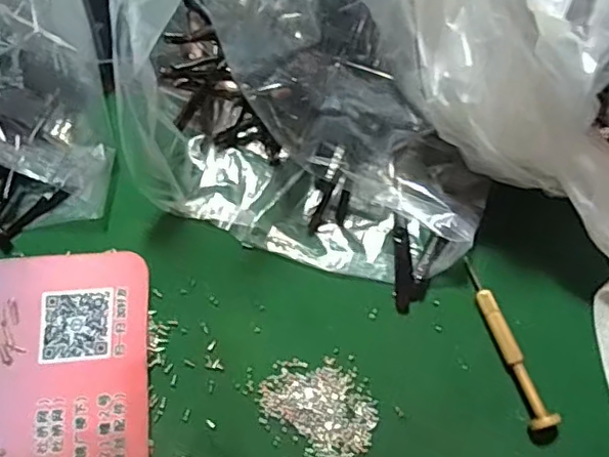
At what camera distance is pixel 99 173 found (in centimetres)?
33.8

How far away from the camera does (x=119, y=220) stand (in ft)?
1.129

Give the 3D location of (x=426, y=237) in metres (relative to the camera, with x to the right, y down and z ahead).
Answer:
(0.068, 0.005, 0.345)

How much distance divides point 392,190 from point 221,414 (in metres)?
0.156

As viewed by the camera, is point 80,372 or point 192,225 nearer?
point 80,372

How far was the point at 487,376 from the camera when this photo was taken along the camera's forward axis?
32.5cm

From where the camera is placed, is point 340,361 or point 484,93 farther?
point 340,361

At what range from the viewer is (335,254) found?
343mm

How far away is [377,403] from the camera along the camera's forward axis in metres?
0.320

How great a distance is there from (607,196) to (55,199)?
0.957 feet

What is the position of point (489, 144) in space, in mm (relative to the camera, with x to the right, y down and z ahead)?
(91, -41, 305)

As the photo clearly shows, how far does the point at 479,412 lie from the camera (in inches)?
12.59

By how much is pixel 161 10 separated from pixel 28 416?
0.212 metres

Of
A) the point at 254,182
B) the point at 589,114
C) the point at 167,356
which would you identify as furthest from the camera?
the point at 254,182

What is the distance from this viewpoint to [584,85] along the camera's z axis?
0.883 feet

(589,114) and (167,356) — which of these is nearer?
(589,114)

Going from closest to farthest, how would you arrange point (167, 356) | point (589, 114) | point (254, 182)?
point (589, 114)
point (167, 356)
point (254, 182)

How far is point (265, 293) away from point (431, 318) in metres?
0.091

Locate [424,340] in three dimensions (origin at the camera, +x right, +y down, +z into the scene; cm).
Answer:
(6.4, 6.0, 33.0)

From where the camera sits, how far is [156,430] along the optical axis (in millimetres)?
307

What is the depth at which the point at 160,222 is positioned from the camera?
345mm

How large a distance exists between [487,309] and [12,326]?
0.840ft

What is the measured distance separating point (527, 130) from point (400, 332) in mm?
122
